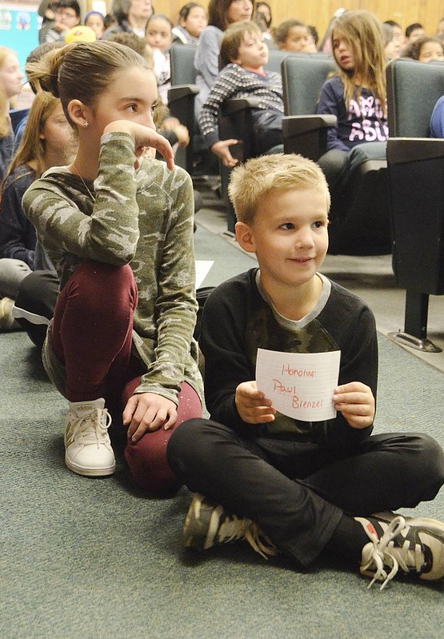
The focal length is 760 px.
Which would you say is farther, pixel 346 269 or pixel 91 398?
pixel 346 269

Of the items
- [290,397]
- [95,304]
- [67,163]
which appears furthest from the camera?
[67,163]

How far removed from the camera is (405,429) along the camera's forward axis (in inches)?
58.0

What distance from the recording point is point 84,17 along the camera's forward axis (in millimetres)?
5917

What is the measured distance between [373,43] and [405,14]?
4.40m

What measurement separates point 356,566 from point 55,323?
624 mm

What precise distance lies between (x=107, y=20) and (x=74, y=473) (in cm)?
421

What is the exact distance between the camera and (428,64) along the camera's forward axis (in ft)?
7.79

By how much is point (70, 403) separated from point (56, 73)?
1.86 feet

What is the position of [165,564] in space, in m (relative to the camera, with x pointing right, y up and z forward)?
(-0.07, -0.32, 0.98)

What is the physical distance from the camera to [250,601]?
0.90m

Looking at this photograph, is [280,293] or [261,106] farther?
[261,106]

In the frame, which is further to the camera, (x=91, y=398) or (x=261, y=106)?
(x=261, y=106)

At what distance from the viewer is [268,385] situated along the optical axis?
95cm

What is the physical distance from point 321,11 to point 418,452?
250 inches

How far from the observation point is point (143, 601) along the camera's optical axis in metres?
0.89

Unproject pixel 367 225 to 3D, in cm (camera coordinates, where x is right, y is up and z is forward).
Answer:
(53, 34, 278)

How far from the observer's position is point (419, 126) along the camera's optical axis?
7.54ft

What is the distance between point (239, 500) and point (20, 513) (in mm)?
343

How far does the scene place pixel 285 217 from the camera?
1.02 metres

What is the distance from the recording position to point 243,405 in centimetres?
99

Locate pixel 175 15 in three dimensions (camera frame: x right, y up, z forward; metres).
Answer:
(-0.38, 2.50, 6.26)

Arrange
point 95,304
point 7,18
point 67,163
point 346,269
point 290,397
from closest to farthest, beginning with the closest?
point 290,397 < point 95,304 < point 67,163 < point 346,269 < point 7,18
